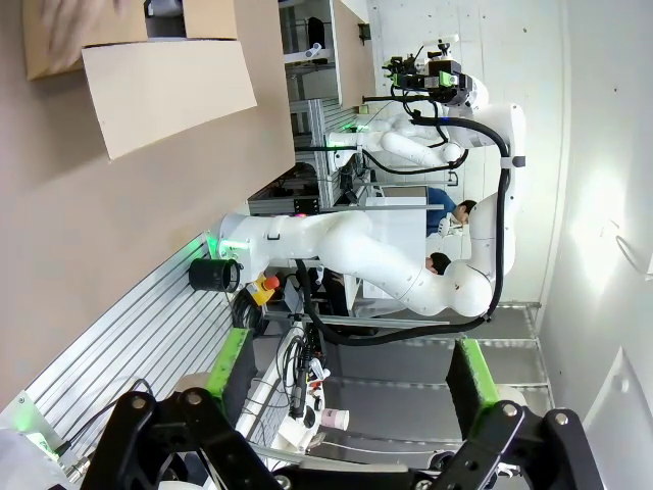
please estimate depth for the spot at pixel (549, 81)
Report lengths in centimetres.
about 297.6 cm
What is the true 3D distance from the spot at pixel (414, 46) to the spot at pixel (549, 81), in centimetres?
about 142.5 cm
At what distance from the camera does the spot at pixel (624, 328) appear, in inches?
about 79.2 in
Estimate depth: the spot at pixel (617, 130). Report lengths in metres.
about 2.065 m
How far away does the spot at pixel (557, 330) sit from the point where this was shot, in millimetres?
about 3410 mm
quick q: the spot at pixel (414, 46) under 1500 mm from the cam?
no
